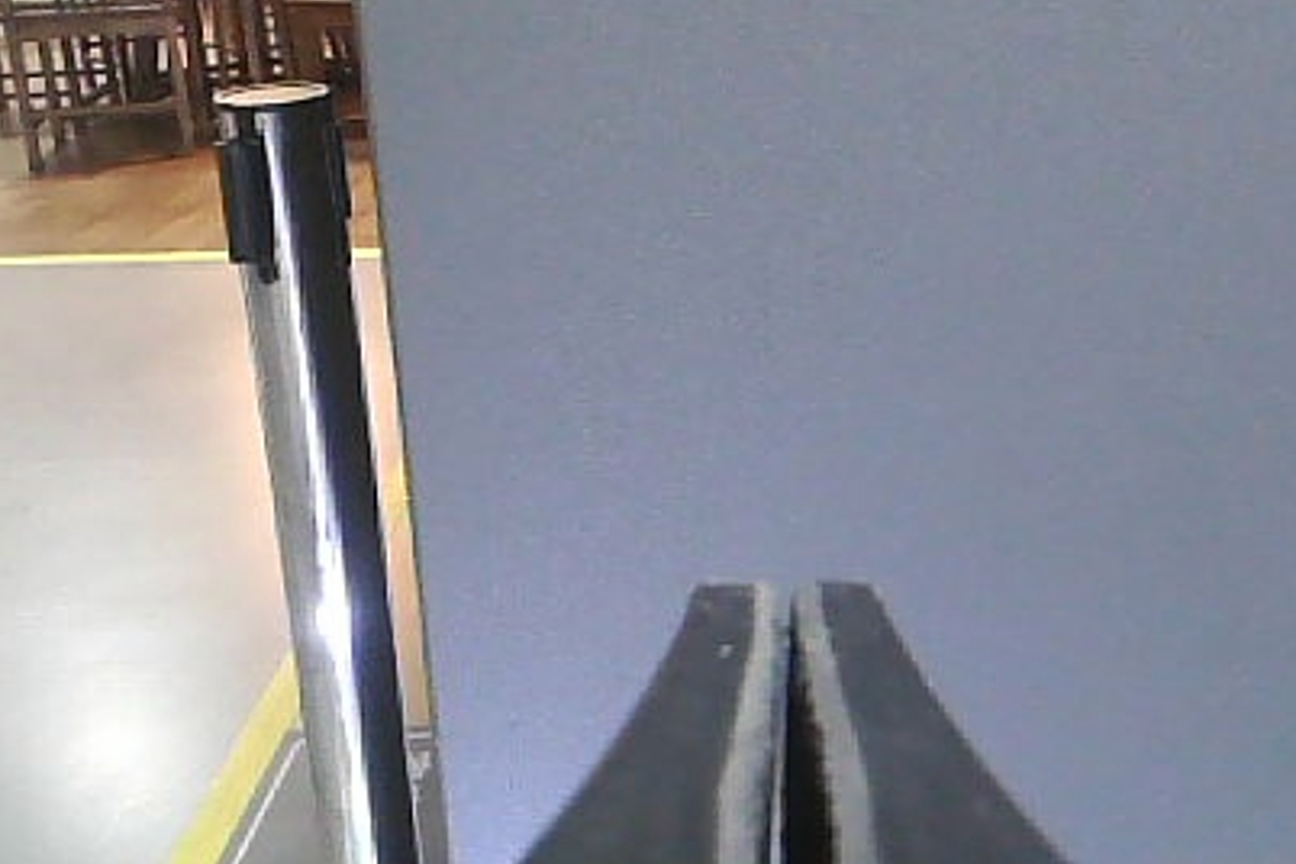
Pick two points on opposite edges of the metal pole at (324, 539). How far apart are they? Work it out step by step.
Physical span ≈ 5.7 cm
Endpoints: (283, 544), (382, 532)
Apparent span = sqrt((382 - 283)^2 + (544 - 532)^2) = 100 px
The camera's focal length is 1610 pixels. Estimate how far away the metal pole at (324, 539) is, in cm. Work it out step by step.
Distance = focal length * physical span / apparent span = 1610 * 5.7 / 100 = 91.8 cm
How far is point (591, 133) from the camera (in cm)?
51.6
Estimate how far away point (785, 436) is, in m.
0.549
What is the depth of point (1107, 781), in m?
0.591
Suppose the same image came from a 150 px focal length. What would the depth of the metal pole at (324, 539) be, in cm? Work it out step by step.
Distance = focal length * physical span / apparent span = 150 * 5.7 / 100 = 8.6 cm
